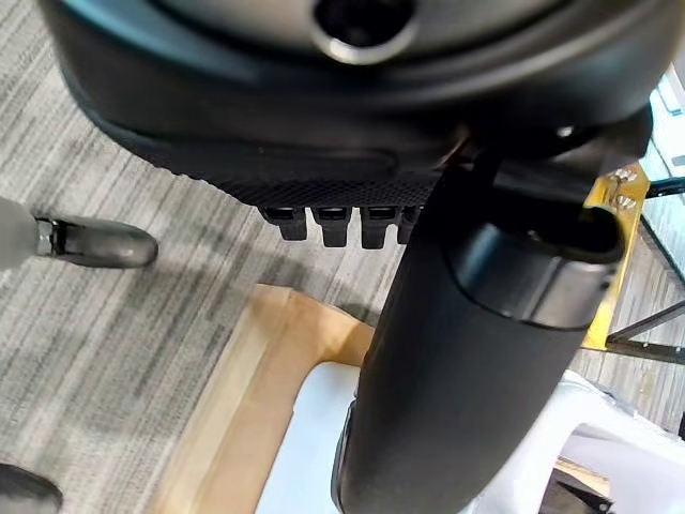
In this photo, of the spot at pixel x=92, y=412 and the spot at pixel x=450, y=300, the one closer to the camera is the spot at pixel x=450, y=300.
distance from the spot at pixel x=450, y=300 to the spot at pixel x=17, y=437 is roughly 62.5 cm
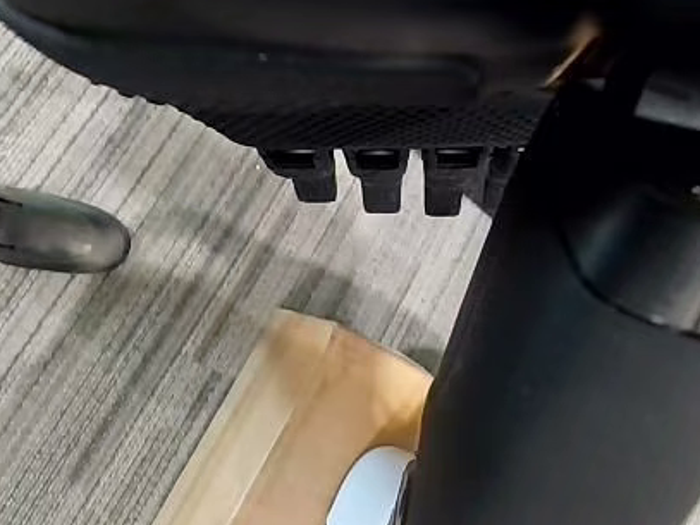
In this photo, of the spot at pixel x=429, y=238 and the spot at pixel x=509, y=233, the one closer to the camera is the spot at pixel x=509, y=233.
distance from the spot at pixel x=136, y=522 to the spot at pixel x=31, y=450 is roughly 11.8 cm
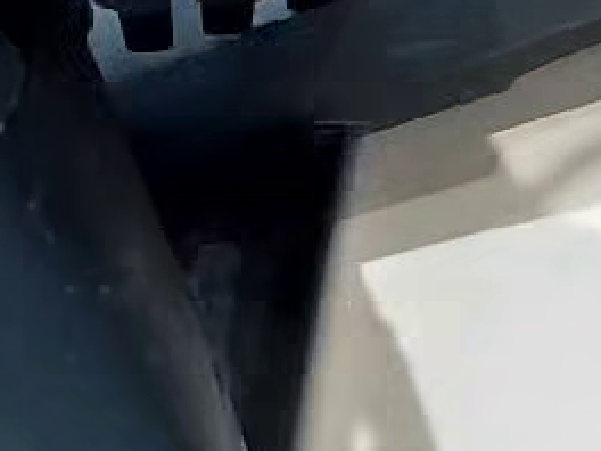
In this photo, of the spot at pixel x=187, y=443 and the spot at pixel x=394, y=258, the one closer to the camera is the spot at pixel x=187, y=443.
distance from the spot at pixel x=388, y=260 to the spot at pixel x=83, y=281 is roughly 14.7 cm
